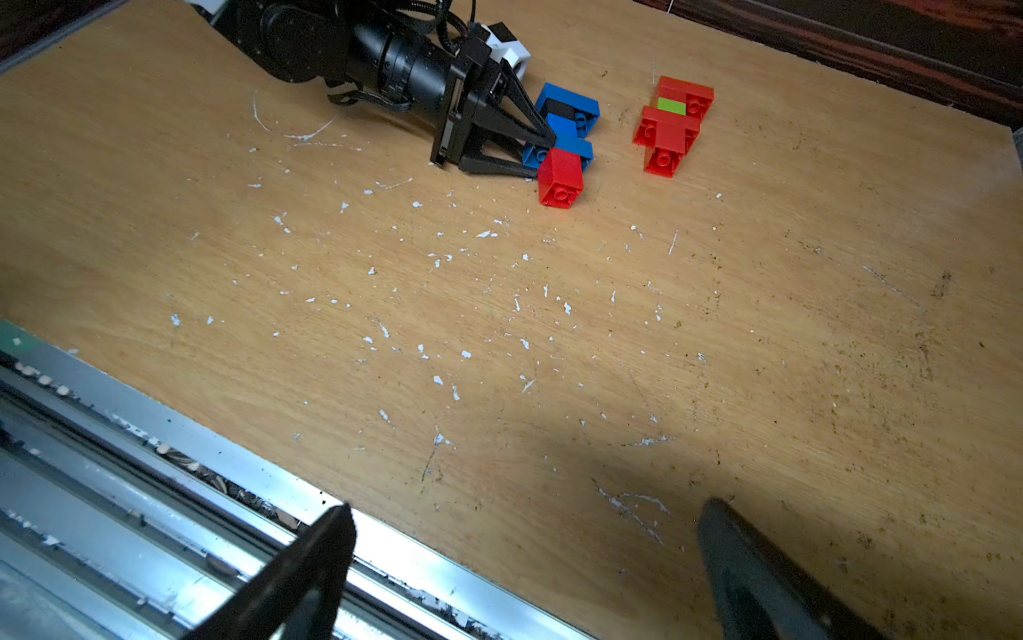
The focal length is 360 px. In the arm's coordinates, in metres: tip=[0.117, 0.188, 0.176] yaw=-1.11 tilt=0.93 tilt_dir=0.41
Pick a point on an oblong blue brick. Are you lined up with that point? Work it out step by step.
Oblong blue brick: pixel (571, 102)
Where the gripper would land if it went straight down: (500, 516)
Gap right in the image: about 0.061 m
Gap up in the image: about 0.358 m
Image right, in the arm's axes = (cos(yaw), sin(yaw)) = (cos(-1.11), sin(-1.11)) = (0.445, -0.896)
Image up, in the arm's axes = (-sin(yaw), cos(yaw)) = (0.896, 0.445)
Move = gap right * image right + gap up * image up = 0.061 * (0.445, -0.896) + 0.358 * (0.896, 0.445) = (0.348, 0.105) m
Target = tip + move = (0.117, 0.188) + (0.348, 0.105) = (0.465, 0.293) m
Length of the move = sqrt(0.348^2 + 0.105^2) = 0.363 m
Lined up (within 0.02 m)? 0.363 >= 0.02, so no
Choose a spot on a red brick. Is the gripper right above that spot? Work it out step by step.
Red brick: pixel (560, 177)
Where the gripper would land if it went straight down: (500, 516)
Gap right in the image: about 0.047 m
Gap up in the image: about 0.266 m
Image right, in the arm's axes = (cos(yaw), sin(yaw)) = (cos(-1.11), sin(-1.11)) = (0.445, -0.896)
Image up, in the arm's axes = (-sin(yaw), cos(yaw)) = (0.896, 0.445)
Move = gap right * image right + gap up * image up = 0.047 * (0.445, -0.896) + 0.266 * (0.896, 0.445) = (0.259, 0.076) m
Target = tip + move = (0.117, 0.188) + (0.259, 0.076) = (0.376, 0.264) m
Length of the move = sqrt(0.259^2 + 0.076^2) = 0.270 m
Lined up (within 0.02 m)? 0.270 >= 0.02, so no
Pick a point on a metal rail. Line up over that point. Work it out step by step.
Metal rail: pixel (166, 444)
Where the gripper would land if it went straight down: (500, 516)
Gap right in the image: about -0.250 m
Gap up in the image: about 0.041 m
Image right, in the arm's axes = (cos(yaw), sin(yaw)) = (cos(-1.11), sin(-1.11)) = (0.445, -0.896)
Image up, in the arm's axes = (-sin(yaw), cos(yaw)) = (0.896, 0.445)
Move = gap right * image right + gap up * image up = -0.250 * (0.445, -0.896) + 0.041 * (0.896, 0.445) = (-0.075, 0.242) m
Target = tip + move = (0.117, 0.188) + (-0.075, 0.242) = (0.042, 0.430) m
Length of the move = sqrt((-0.075)^2 + 0.242^2) = 0.253 m
Lined up before moving (within 0.02 m)? 0.253 >= 0.02, so no
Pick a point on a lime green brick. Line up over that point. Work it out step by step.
Lime green brick: pixel (670, 105)
Where the gripper would land if it went straight down: (500, 516)
Gap right in the image: about 0.171 m
Gap up in the image: about 0.373 m
Image right, in the arm's axes = (cos(yaw), sin(yaw)) = (cos(-1.11), sin(-1.11)) = (0.445, -0.896)
Image up, in the arm's axes = (-sin(yaw), cos(yaw)) = (0.896, 0.445)
Move = gap right * image right + gap up * image up = 0.171 * (0.445, -0.896) + 0.373 * (0.896, 0.445) = (0.410, 0.013) m
Target = tip + move = (0.117, 0.188) + (0.410, 0.013) = (0.527, 0.201) m
Length of the move = sqrt(0.410^2 + 0.013^2) = 0.410 m
Lined up before moving (within 0.02 m)? 0.410 >= 0.02, so no
